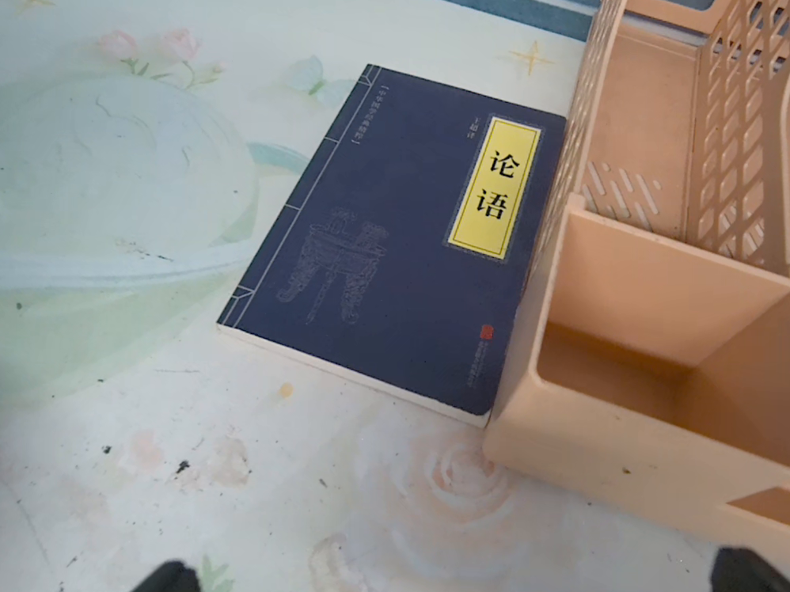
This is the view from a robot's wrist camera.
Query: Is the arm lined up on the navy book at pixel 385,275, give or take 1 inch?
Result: No.
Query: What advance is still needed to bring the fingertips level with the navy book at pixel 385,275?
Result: 0.177 meters.
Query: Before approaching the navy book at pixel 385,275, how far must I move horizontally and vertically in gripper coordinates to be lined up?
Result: 0.031 meters to the left and 0.034 meters down.
